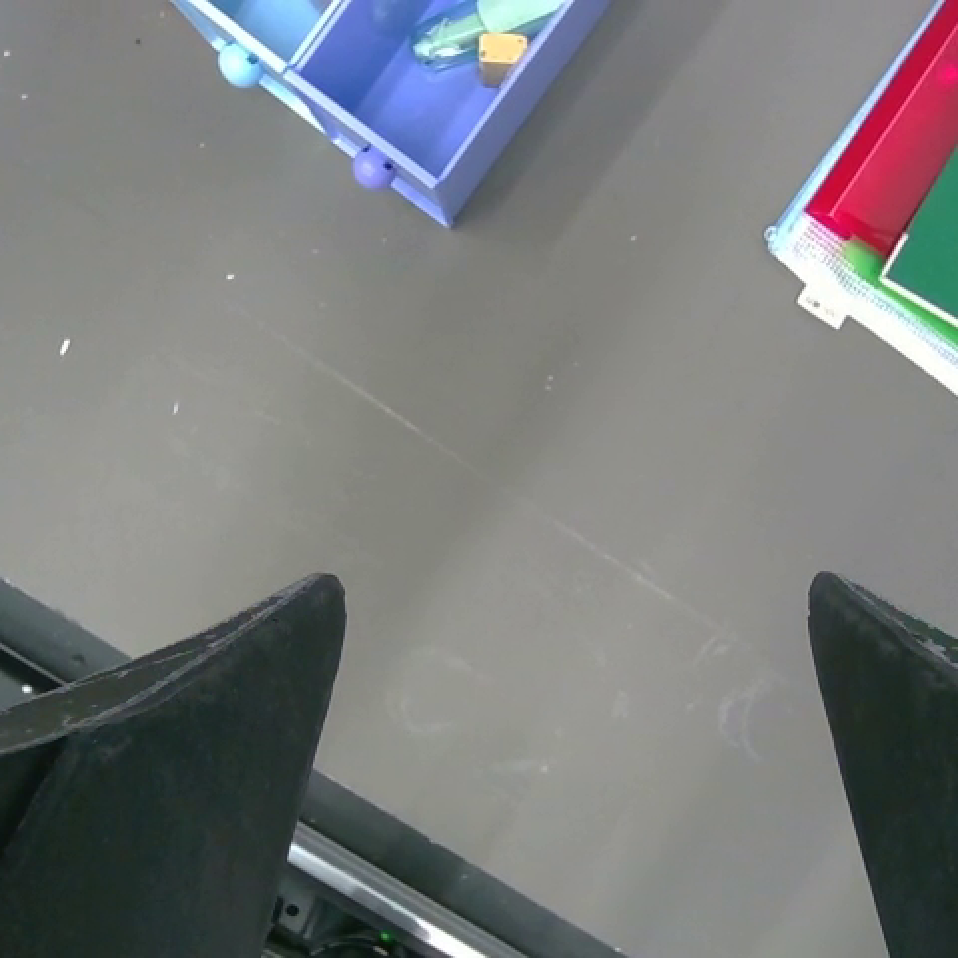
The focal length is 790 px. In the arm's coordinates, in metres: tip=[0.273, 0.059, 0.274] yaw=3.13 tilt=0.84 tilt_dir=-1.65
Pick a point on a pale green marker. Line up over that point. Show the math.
Pale green marker: at (446, 40)
Going straight down, the gripper lands at: (543, 508)
Offset right in the image ≈ -0.050 m
Offset up in the image ≈ 0.227 m
Image right, in the arm's axes = (cos(yaw), sin(yaw)) = (cos(3.13), sin(3.13)) = (-1.000, 0.012)
Image up, in the arm's axes = (-sin(yaw), cos(yaw)) = (-0.012, -1.000)
Move = offset right × image right + offset up × image up = -0.050 × (-1.000, 0.012) + 0.227 × (-0.012, -1.000) = (0.047, -0.228) m
New position = tip + move = (0.273, 0.059) + (0.047, -0.228) = (0.320, -0.169) m
Distance to move = √(0.047² + (-0.228)²) = 0.233 m
Lined up before the move (within 0.02 m)? 0.233 ≥ 0.02, so no
